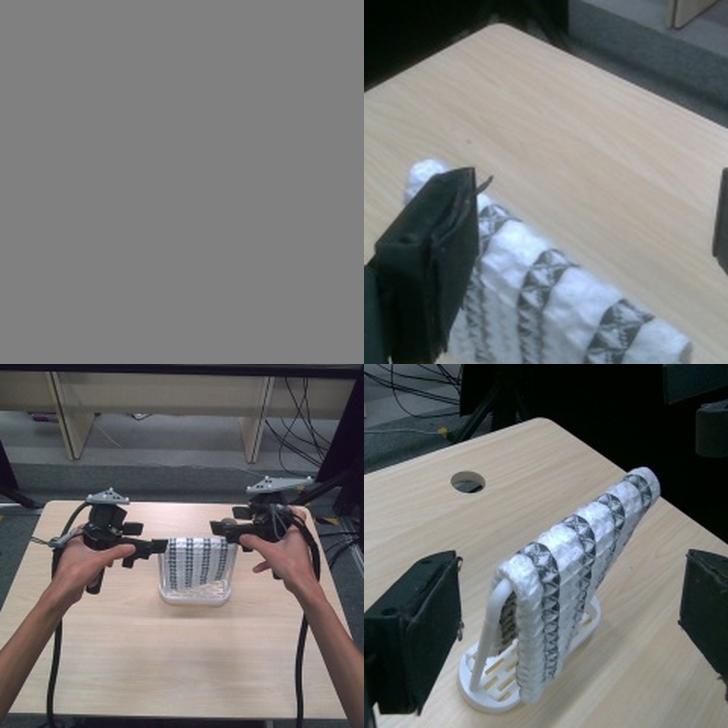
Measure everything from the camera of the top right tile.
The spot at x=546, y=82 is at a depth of 55.3 cm.
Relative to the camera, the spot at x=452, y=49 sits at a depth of 62.5 cm.
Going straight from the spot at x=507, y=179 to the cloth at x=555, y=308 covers 30.4 cm.
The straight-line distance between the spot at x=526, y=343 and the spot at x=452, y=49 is 52.9 cm.
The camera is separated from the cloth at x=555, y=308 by 15.5 cm.
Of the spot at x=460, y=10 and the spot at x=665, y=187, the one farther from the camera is the spot at x=460, y=10.
